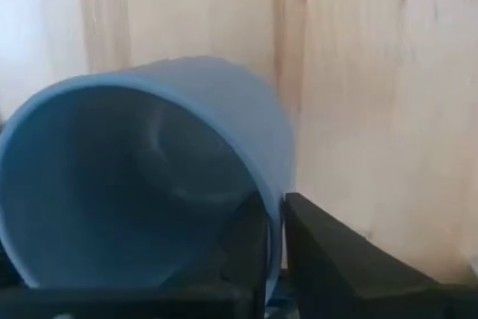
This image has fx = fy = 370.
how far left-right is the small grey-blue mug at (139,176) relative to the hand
left by 0.054m

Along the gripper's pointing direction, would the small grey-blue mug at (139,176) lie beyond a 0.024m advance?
yes

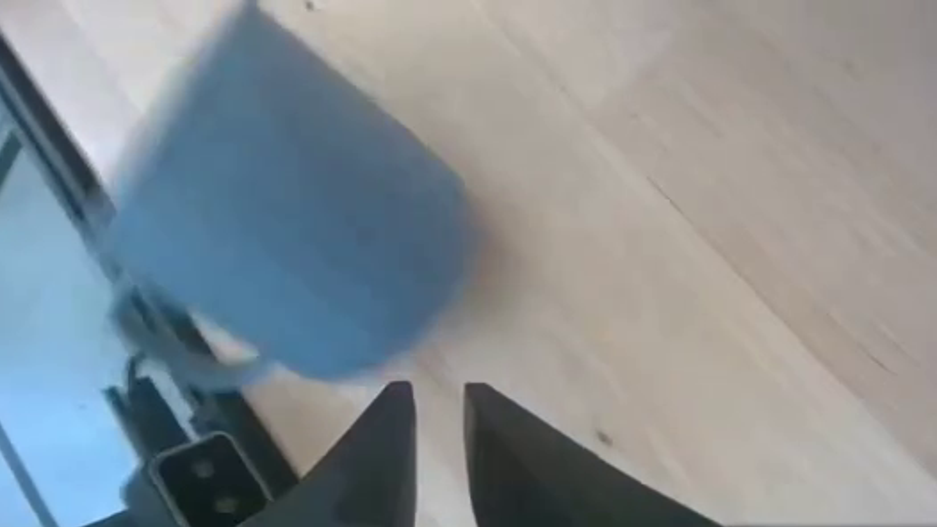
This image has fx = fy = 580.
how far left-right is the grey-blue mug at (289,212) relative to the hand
left by 0.035m

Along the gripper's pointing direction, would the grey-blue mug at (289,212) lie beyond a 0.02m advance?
yes

